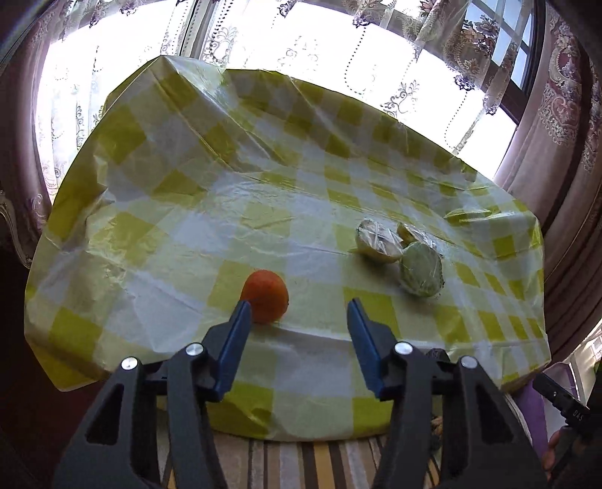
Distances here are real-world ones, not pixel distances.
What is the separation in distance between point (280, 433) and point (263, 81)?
0.621 metres

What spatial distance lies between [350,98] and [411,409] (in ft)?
2.083

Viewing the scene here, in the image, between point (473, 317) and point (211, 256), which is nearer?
point (211, 256)

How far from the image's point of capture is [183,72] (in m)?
0.241

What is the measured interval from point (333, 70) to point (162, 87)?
44.0cm

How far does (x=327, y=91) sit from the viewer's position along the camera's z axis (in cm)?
48.6

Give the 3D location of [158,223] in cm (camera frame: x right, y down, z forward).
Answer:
(-13.1, -2.2, 18.6)

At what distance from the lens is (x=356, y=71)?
0.461m

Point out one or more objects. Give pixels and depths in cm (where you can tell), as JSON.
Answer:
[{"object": "bright window", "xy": [301, 49]}, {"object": "green-checked table", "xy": [263, 196], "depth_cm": 31.0}, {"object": "orange", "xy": [264, 295], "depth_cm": 14.7}]

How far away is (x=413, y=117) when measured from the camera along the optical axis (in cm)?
53.9

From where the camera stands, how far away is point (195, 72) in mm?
282

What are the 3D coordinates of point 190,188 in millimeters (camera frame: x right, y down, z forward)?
(-139, -75, 263)

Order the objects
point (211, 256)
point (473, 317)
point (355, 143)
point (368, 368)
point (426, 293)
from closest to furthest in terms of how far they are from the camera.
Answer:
point (368, 368) → point (211, 256) → point (426, 293) → point (473, 317) → point (355, 143)

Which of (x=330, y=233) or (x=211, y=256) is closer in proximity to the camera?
(x=211, y=256)

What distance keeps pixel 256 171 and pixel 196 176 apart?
111 millimetres

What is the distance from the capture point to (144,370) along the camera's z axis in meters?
0.063

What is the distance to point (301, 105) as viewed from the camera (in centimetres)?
48.2

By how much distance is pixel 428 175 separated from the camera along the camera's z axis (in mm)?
575
